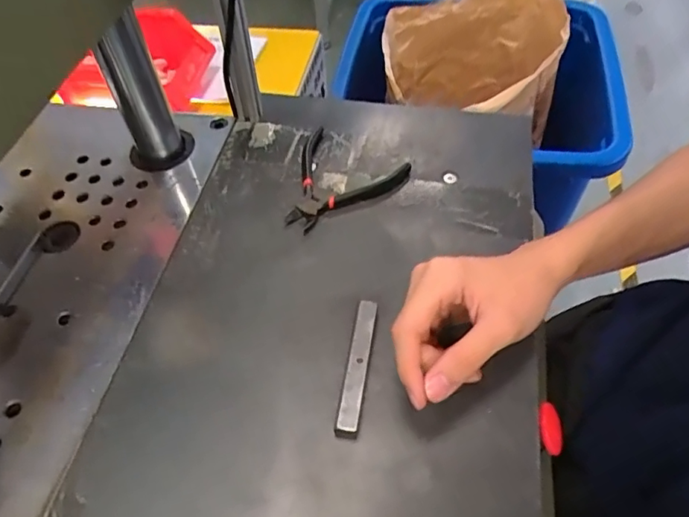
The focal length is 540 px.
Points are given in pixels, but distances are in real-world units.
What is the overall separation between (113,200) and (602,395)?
0.475 meters

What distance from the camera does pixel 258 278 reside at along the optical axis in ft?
1.469

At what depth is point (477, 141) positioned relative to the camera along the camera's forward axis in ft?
1.753

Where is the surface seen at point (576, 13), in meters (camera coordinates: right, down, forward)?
(0.426, -0.448, 0.986)

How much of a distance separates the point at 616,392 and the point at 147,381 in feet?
1.267

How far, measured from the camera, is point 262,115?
56.6cm

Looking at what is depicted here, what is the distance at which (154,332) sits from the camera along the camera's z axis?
1.337ft

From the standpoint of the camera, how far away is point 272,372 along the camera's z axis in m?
0.390

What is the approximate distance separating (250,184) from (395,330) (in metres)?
0.250

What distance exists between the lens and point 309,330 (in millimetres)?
413

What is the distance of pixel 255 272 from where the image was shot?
45.2cm

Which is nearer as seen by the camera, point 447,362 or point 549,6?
point 447,362

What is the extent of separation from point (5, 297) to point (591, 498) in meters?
0.500

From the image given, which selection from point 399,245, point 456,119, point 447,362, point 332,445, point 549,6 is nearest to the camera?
point 447,362

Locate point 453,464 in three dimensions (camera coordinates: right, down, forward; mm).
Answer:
(70, 131, 342)

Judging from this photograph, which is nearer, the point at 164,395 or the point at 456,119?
the point at 164,395

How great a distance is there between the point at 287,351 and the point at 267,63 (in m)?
0.551

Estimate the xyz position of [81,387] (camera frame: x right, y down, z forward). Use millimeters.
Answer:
(-188, 92, 385)

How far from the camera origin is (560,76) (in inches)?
38.42

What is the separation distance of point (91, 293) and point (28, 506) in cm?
15.9

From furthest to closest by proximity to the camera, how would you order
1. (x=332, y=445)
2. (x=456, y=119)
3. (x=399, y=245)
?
1. (x=456, y=119)
2. (x=399, y=245)
3. (x=332, y=445)

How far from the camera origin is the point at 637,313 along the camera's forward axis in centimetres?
52.7

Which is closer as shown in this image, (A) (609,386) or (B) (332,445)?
(B) (332,445)
